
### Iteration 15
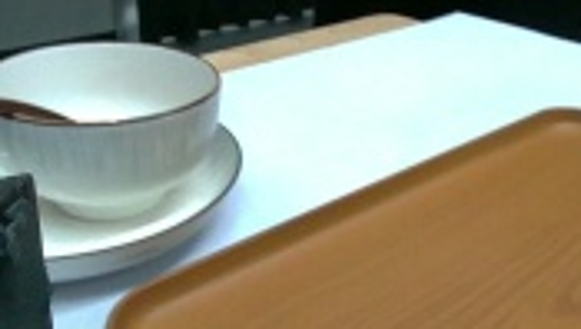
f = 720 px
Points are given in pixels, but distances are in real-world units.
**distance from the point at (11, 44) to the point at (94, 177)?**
roughly 1674 millimetres

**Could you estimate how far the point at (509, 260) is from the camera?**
roughly 346 millimetres

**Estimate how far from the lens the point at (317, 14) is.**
roughly 1804 millimetres


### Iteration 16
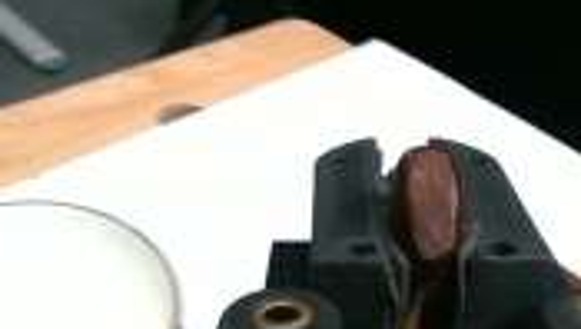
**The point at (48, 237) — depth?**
roughly 334 millimetres

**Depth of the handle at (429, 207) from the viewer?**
roughly 85 millimetres

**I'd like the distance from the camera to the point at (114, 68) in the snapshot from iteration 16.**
roughly 1782 millimetres


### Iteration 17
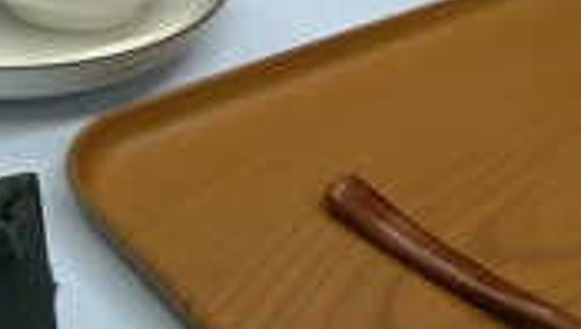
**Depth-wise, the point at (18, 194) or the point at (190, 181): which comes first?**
the point at (18, 194)

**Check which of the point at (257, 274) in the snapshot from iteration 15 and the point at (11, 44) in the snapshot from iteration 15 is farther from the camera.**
the point at (11, 44) in the snapshot from iteration 15

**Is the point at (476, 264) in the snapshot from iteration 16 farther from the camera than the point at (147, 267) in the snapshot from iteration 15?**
no

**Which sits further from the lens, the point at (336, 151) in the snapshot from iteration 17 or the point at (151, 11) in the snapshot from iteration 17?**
the point at (151, 11) in the snapshot from iteration 17

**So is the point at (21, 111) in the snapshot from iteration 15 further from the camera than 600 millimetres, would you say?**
no

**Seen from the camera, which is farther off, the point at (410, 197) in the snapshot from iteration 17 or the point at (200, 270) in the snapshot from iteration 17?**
the point at (410, 197) in the snapshot from iteration 17

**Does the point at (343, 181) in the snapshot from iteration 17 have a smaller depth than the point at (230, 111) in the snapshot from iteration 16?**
yes

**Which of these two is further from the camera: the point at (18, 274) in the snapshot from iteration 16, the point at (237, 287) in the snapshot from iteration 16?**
the point at (237, 287) in the snapshot from iteration 16

